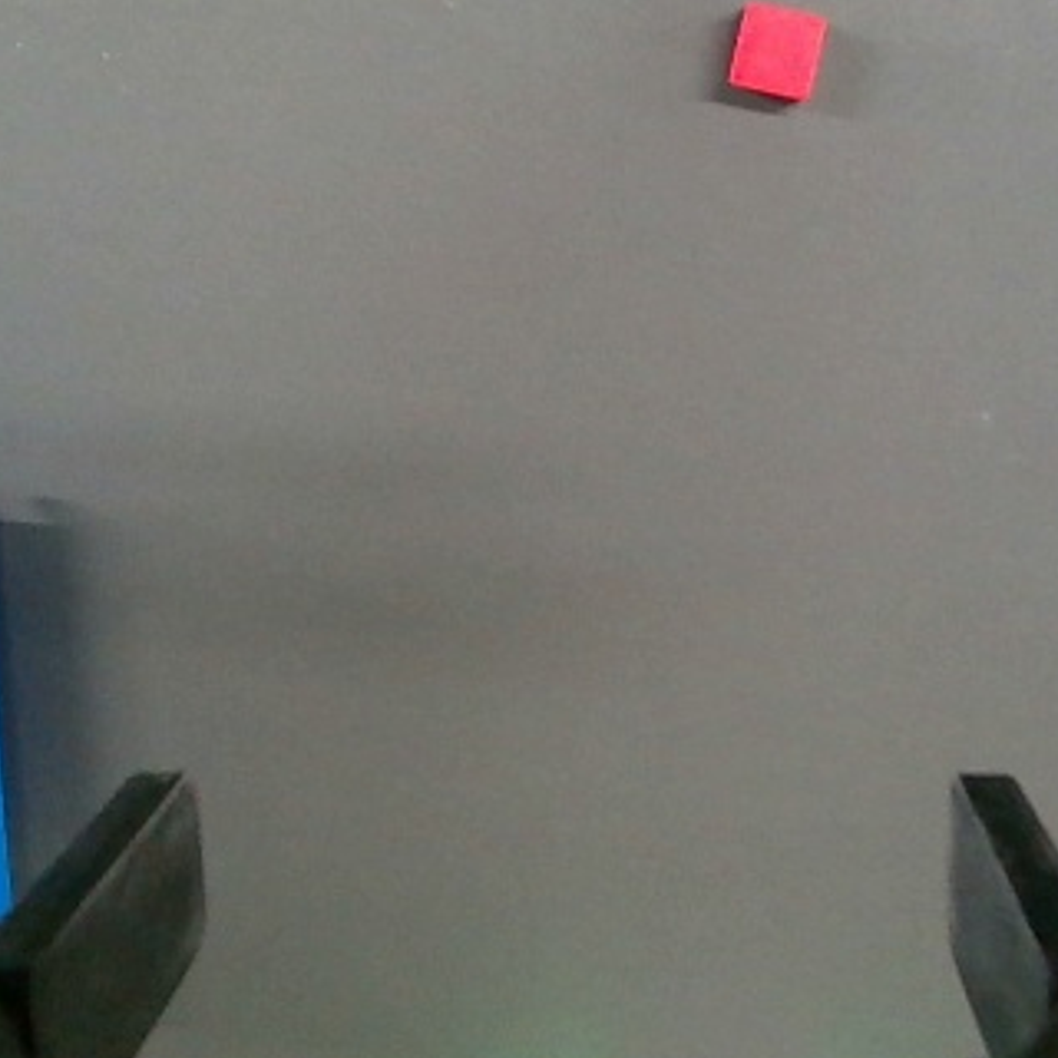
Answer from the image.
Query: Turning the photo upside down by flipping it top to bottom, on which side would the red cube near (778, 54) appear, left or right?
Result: right
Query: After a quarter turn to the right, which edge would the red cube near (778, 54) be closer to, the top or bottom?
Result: bottom
